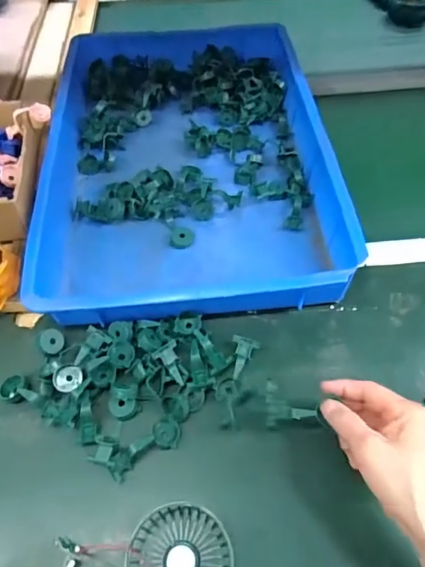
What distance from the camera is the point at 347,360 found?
48.3 cm

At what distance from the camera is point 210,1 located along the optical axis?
0.972 meters

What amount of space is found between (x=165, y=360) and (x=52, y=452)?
14.8 centimetres

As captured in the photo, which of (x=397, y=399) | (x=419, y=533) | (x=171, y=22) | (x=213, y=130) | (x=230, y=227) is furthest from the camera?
(x=171, y=22)

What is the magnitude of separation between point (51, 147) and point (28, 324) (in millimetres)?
242

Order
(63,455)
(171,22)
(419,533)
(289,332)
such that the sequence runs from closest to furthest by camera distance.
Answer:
(419,533) < (63,455) < (289,332) < (171,22)

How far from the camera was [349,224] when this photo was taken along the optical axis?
491 millimetres

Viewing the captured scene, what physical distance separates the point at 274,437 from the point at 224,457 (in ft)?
0.176

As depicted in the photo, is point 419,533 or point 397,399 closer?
point 419,533

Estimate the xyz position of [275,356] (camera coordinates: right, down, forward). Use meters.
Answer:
(0.070, 0.081, 0.486)

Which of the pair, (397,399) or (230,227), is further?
(230,227)

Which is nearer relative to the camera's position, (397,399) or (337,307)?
(397,399)

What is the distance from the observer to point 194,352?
0.459 metres

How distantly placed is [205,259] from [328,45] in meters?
0.711

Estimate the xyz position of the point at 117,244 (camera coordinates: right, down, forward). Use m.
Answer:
(-0.124, -0.051, 0.568)

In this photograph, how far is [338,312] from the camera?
20.23 inches

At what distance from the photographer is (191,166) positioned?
0.646m

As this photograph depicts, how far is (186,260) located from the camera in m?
0.541

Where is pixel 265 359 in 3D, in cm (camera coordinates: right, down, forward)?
(6.0, 8.5, 48.6)

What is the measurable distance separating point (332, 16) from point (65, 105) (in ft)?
2.197

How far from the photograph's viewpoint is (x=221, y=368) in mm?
466

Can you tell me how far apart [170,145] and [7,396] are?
0.432 m

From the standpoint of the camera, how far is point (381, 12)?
0.958m
